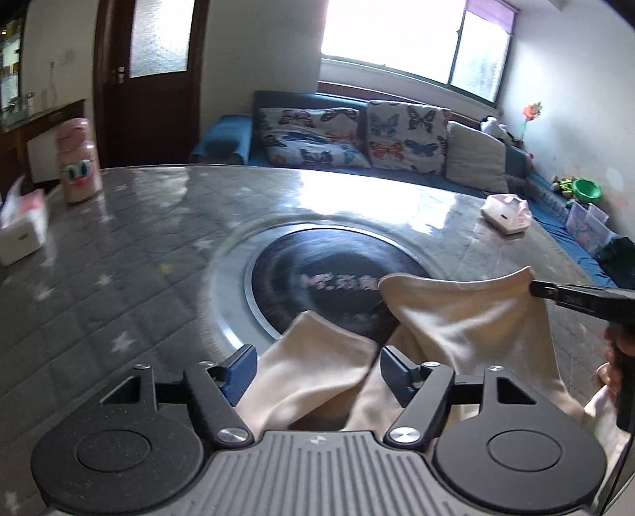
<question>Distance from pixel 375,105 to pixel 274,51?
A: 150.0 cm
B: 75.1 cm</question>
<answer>B: 75.1 cm</answer>
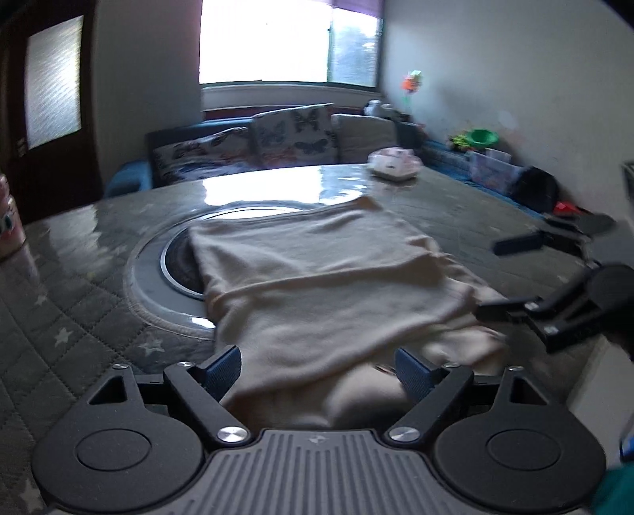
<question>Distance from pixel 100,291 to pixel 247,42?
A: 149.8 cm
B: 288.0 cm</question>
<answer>B: 288.0 cm</answer>
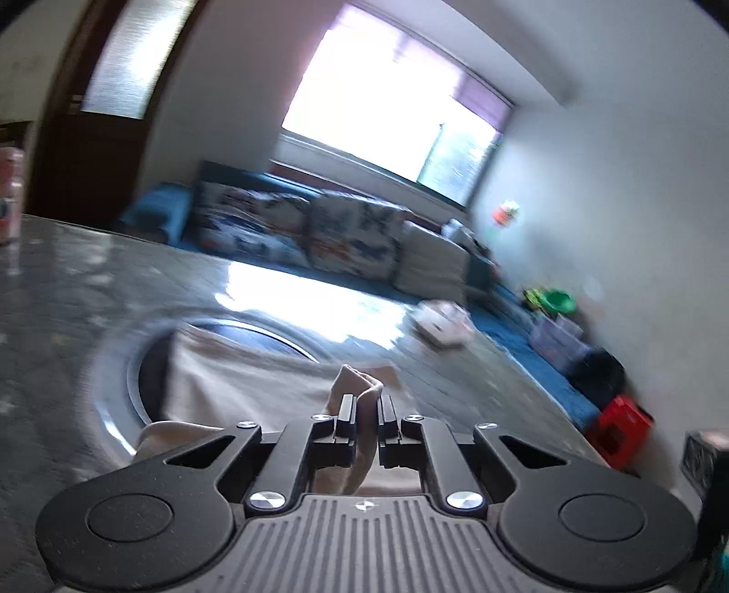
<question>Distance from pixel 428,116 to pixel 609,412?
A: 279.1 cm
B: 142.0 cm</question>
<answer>A: 279.1 cm</answer>
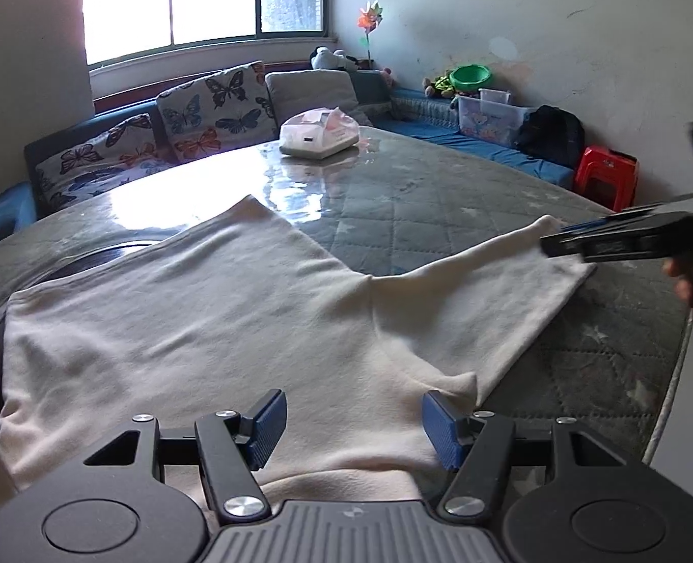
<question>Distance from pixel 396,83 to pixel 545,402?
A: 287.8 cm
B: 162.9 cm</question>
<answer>A: 287.8 cm</answer>
